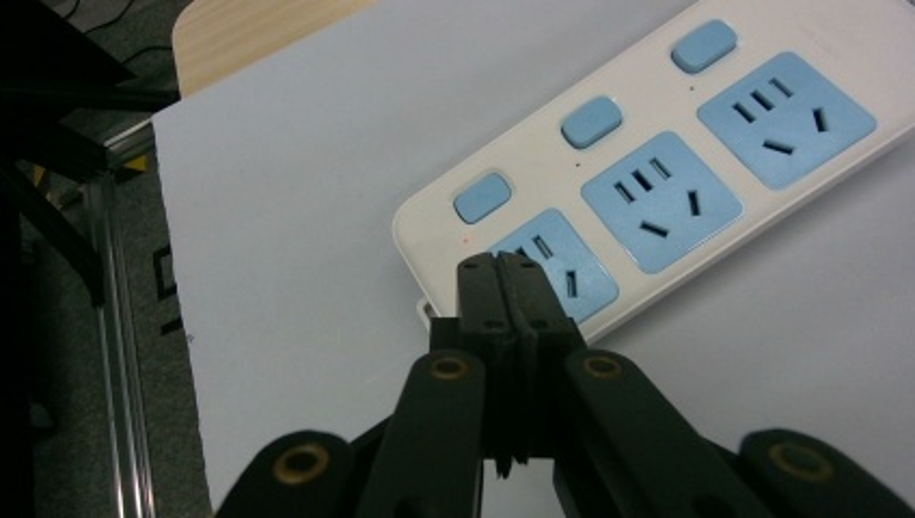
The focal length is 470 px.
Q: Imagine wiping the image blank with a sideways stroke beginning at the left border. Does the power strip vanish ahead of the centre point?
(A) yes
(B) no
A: (B) no
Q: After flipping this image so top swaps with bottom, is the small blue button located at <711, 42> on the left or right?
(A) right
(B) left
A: (A) right
